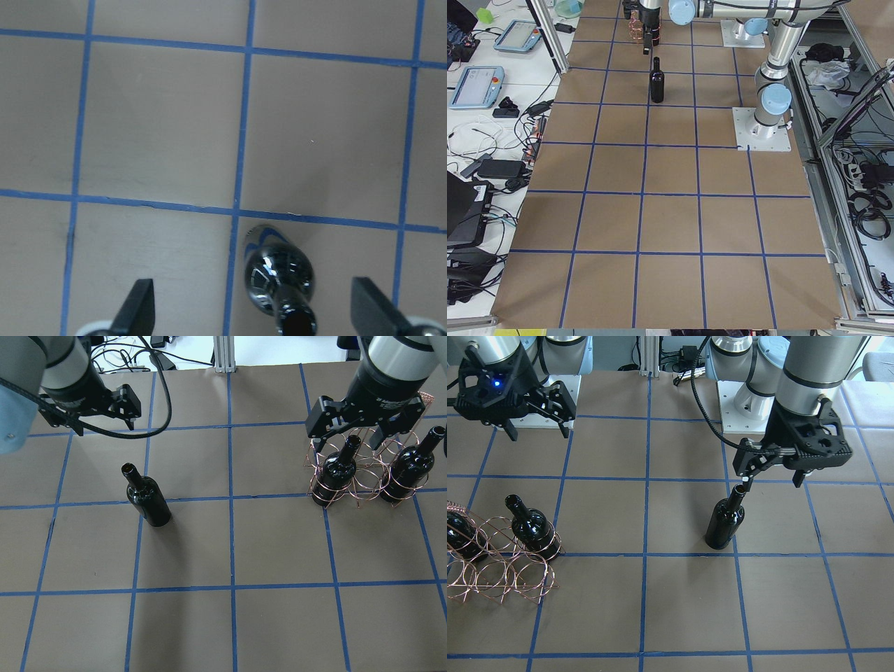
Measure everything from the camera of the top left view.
Distance from the fingertips to the bottle located at x=279, y=276: 15.7 centimetres.
